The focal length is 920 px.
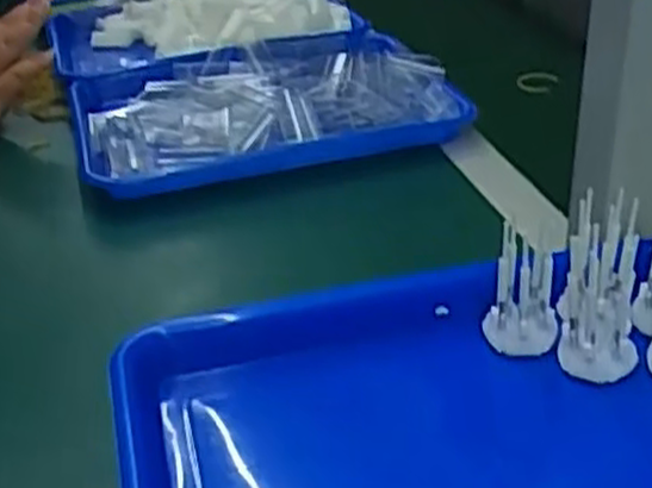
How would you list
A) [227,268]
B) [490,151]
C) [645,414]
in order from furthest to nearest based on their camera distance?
[490,151]
[227,268]
[645,414]

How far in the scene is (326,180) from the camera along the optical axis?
29.65 inches

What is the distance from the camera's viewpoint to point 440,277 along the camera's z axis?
505 mm

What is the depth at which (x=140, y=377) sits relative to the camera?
0.469m

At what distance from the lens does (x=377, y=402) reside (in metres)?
0.536

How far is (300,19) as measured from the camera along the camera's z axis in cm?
99.2

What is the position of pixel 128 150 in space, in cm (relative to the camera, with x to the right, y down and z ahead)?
(-17.3, -8.2, 80.0)

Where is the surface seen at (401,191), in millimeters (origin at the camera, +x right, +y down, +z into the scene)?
(58, -41, 717)

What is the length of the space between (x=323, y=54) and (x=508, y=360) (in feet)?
1.650

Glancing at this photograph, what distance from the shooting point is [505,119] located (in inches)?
36.48

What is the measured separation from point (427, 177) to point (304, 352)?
0.253m

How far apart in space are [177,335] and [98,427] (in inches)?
3.77

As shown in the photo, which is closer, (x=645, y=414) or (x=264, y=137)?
(x=645, y=414)

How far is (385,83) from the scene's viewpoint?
0.839m

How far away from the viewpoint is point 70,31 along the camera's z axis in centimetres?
109.5

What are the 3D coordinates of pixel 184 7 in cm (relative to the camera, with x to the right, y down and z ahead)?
(-17.2, -28.7, 111.0)

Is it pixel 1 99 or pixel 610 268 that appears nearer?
pixel 610 268

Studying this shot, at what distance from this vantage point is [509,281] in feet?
1.606

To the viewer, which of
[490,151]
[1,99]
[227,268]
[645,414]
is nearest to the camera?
[645,414]

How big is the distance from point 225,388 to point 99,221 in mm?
271

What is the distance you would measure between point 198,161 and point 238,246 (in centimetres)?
11.3

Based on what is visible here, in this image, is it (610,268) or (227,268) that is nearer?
(610,268)

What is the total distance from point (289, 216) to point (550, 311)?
0.917 ft
